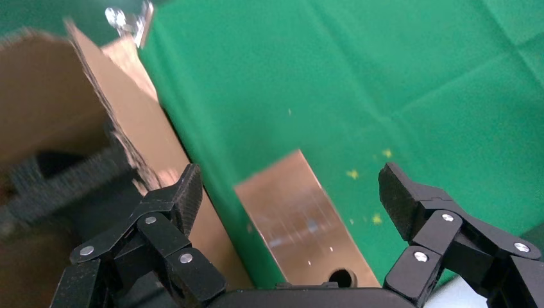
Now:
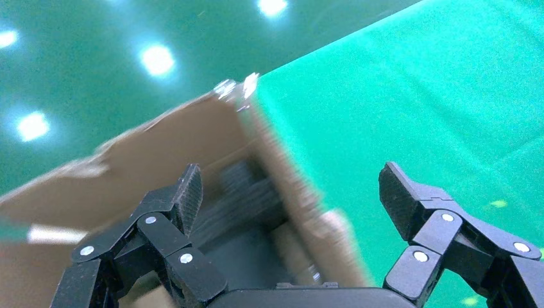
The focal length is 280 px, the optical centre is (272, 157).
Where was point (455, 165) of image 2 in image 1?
[354, 114]
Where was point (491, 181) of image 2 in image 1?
[386, 131]
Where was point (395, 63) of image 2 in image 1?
out of view
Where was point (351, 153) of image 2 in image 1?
[250, 98]
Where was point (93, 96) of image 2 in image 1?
out of view
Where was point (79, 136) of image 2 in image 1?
out of view
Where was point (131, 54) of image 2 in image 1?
out of view
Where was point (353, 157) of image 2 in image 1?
[251, 103]
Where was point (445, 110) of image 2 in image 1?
[353, 55]
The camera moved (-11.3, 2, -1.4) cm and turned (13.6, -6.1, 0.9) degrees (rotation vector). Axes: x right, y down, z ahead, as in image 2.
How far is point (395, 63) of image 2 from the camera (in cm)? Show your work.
Same point in image 1: out of view, so can't triangulate
Depth by eye: about 48.1 cm
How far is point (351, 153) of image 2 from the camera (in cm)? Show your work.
Same point in image 1: (250, 98)
Lens distortion: small
With the camera's turn undone = (250, 98) rotated by (-13.6, 6.1, -0.9) degrees = (280, 166)
Shift in x = 280 - 351 = -71 px
Pixels from centre = 280 - 272 = 8 px
Depth = (focal length * move right - pixels from centre * move ahead) / shift = (280 * (-11.3) - 8 * (-1.4)) / (-71) = (-3164 - (-11.2)) / (-71) = -3152.8 / (-71) = 44.4 cm
